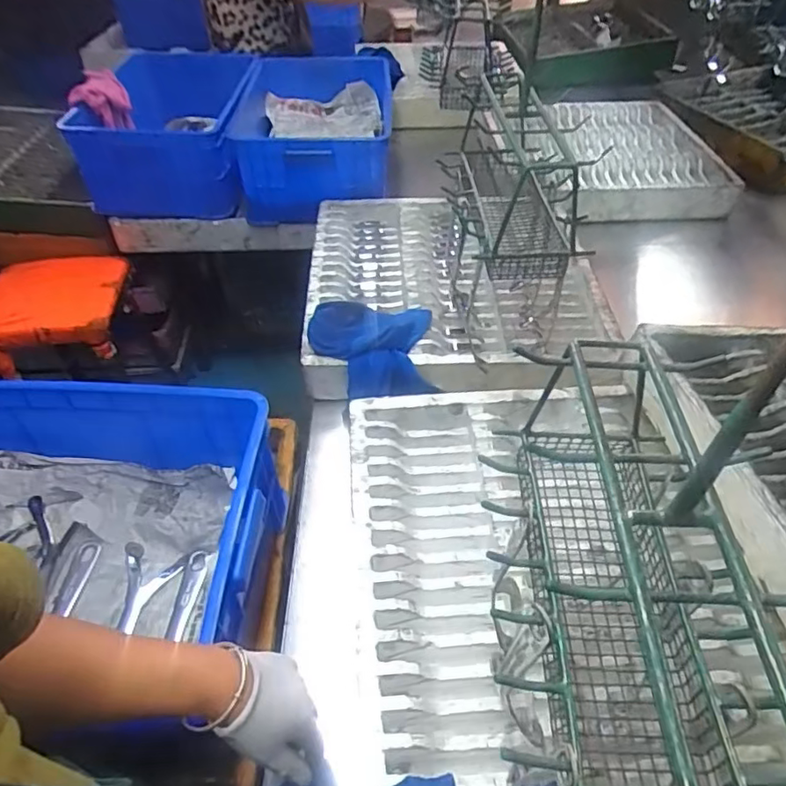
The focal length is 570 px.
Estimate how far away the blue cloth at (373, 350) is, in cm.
96.7
